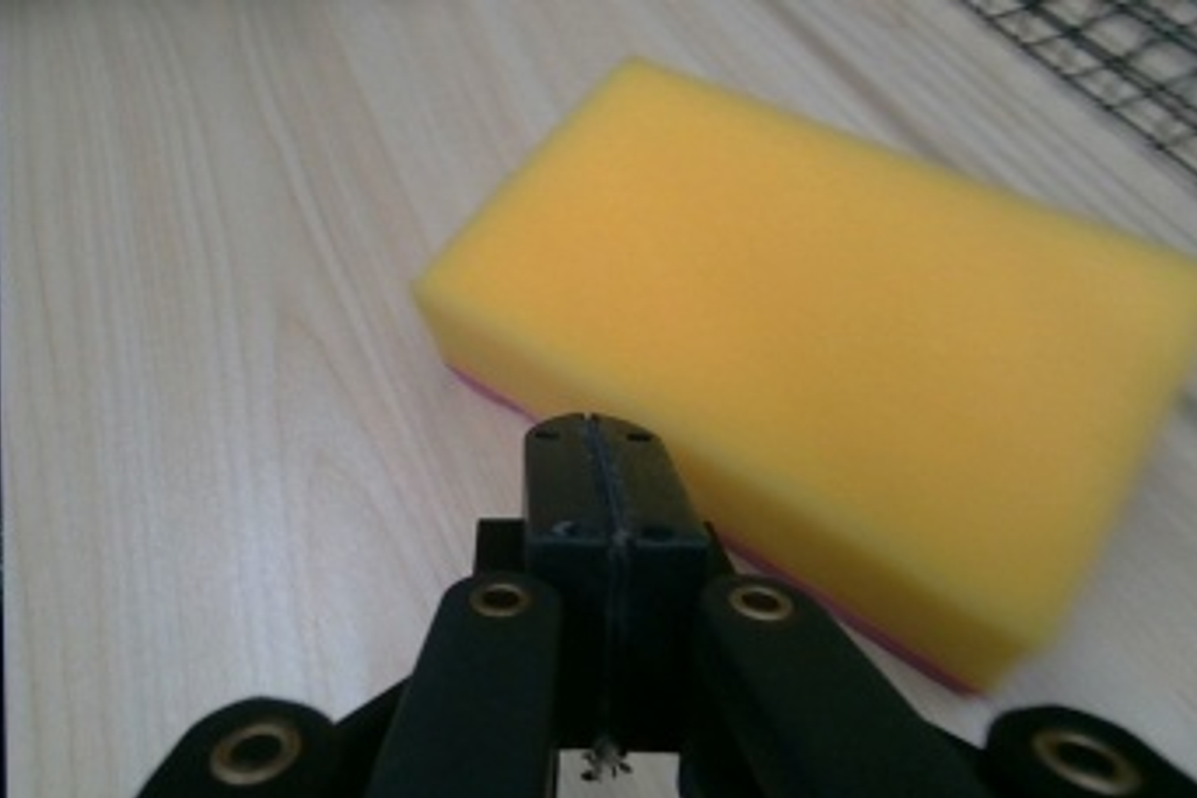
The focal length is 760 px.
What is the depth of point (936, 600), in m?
0.100
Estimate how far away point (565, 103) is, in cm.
19.4
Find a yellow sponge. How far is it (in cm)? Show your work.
Pixel: (894, 348)
Endpoints: (547, 143), (1121, 499)
Size in the image = sqrt((1121 - 547)**2 + (499 - 143)**2) = 675 px
Actual size ~ 10.7 cm
Distance from the camera = focal length * actual size / size in the image = 760 * 10.7 / 675 = 12.0 cm
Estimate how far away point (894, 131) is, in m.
0.171
